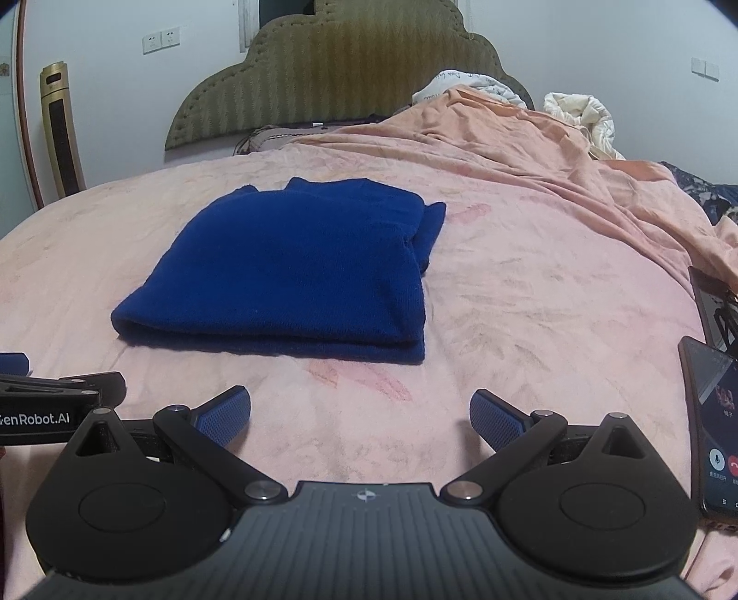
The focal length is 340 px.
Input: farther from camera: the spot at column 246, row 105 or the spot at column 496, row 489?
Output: spot at column 246, row 105
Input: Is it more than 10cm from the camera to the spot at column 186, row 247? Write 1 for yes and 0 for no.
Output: 1
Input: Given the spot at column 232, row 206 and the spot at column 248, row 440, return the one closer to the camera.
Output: spot at column 248, row 440
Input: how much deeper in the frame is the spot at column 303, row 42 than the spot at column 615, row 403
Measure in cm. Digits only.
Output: 99.0
